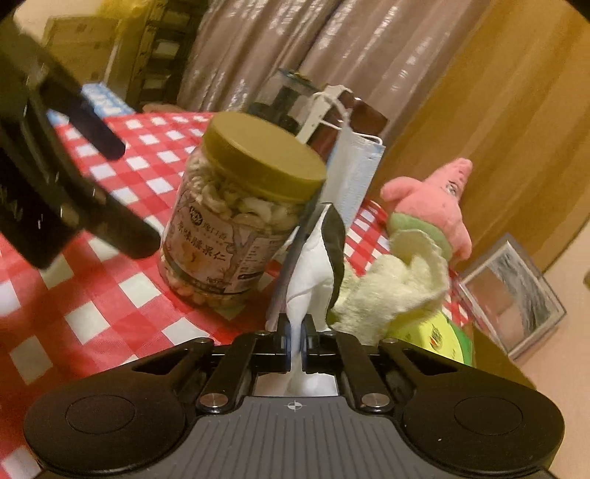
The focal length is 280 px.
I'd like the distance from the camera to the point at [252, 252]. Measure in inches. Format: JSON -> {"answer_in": 7.4}
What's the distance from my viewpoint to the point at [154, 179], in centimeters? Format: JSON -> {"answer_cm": 29.6}
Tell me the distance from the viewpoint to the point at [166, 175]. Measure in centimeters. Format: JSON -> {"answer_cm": 31.6}
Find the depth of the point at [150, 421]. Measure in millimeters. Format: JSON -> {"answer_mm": 48}
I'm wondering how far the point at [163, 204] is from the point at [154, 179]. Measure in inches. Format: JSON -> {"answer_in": 1.8}
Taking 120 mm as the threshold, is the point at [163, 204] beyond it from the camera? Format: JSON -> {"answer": true}
